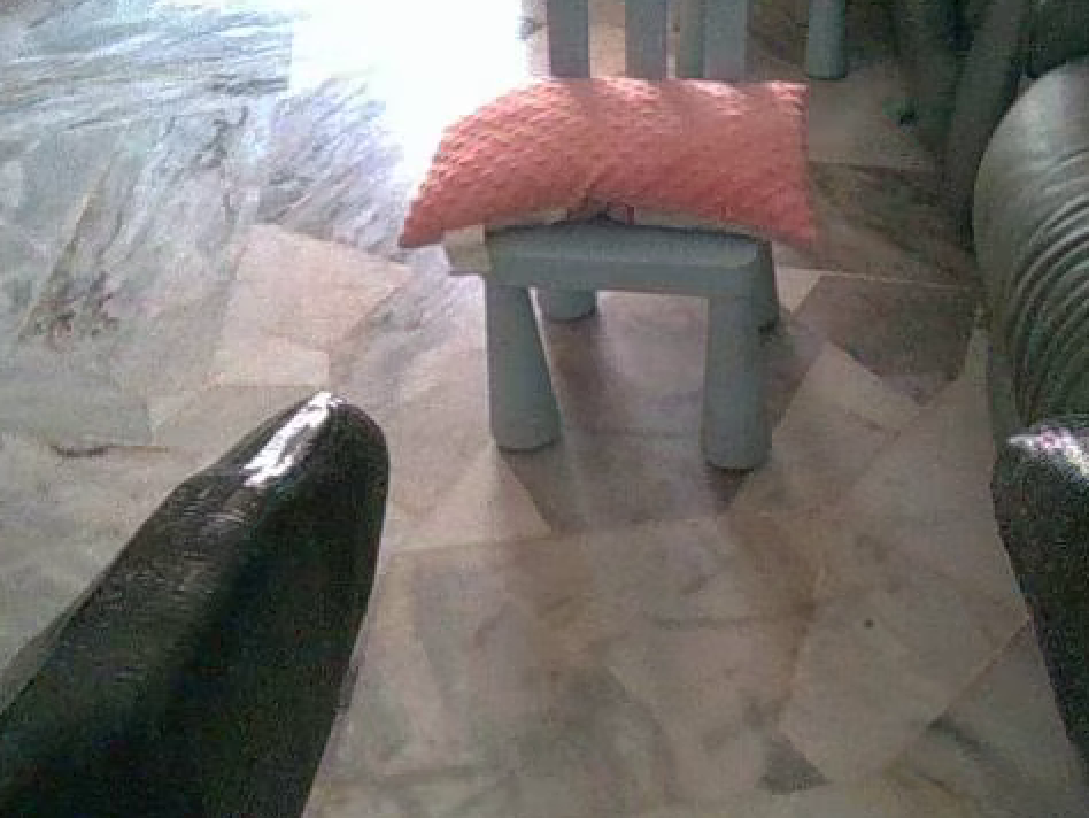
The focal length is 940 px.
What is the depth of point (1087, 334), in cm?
67.3
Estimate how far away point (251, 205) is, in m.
1.653
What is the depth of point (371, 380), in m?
1.298
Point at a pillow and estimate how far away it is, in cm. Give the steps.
Position in the image: (662, 150)
Edge pixels: (432, 163), (802, 161)
Apparent span = √((802 - 432)² + (163 - 161)²) = 370 px
Real span ≈ 39.5 cm
Depth = focal length × real span / apparent span = 940 × 39.5 / 370 = 100.4 cm
